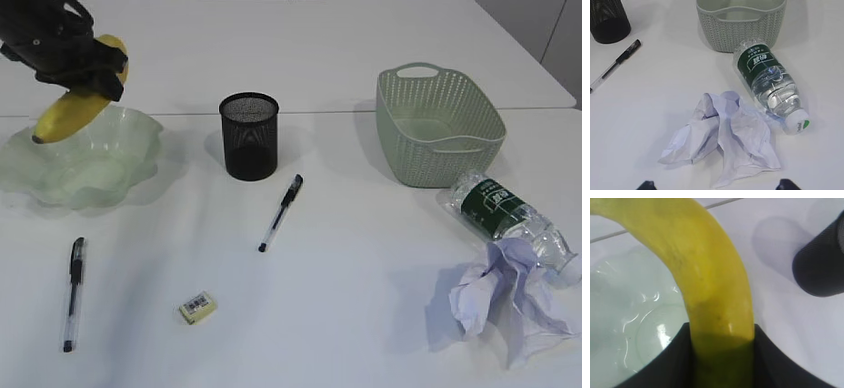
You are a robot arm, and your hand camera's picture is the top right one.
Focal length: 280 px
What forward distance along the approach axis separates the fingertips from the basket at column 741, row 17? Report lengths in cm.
38.5 cm.
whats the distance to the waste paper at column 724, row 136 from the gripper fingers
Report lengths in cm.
24.6 cm.
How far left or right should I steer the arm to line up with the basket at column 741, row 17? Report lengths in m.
Right: 0.051 m.
